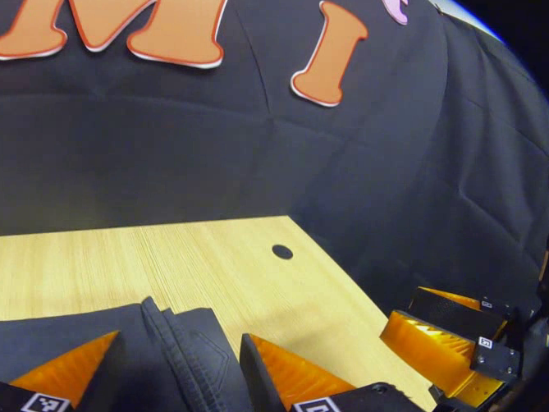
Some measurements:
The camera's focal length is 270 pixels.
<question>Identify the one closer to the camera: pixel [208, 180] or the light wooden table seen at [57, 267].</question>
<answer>the light wooden table seen at [57, 267]</answer>
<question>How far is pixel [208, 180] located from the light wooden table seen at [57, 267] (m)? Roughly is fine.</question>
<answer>0.39 m</answer>
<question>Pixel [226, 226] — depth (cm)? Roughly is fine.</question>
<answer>71 cm</answer>
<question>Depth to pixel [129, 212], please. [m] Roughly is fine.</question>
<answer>0.51 m</answer>
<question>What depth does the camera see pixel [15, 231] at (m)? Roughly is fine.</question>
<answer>0.34 m</answer>
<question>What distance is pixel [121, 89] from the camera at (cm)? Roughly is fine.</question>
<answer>33 cm</answer>
